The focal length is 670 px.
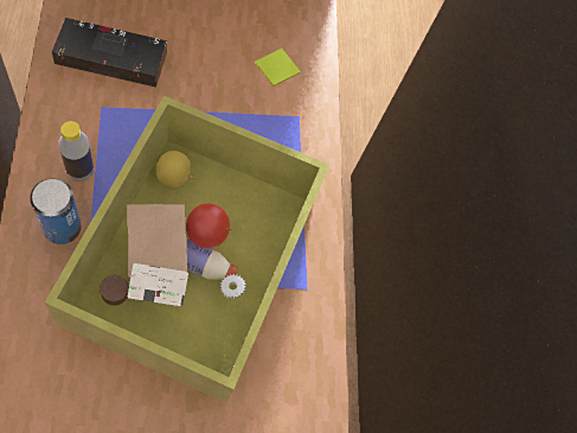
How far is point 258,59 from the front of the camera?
4.347 feet

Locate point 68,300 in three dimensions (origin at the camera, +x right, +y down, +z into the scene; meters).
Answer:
(-0.340, 0.130, 1.005)

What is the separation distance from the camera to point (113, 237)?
111.8cm

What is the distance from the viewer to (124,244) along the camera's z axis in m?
1.118

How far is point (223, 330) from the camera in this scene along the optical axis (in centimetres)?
108.6

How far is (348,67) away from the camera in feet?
7.891

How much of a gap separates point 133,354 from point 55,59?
0.594 meters

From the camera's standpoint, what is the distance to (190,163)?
45.56 inches

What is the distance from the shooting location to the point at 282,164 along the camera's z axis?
1141 mm

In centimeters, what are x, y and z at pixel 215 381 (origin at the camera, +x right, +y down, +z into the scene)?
(-10.4, 23.3, 93.7)

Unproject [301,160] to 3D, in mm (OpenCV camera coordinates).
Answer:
(20, -91, 1111)

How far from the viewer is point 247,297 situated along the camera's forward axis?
1117mm

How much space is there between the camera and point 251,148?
113.5cm
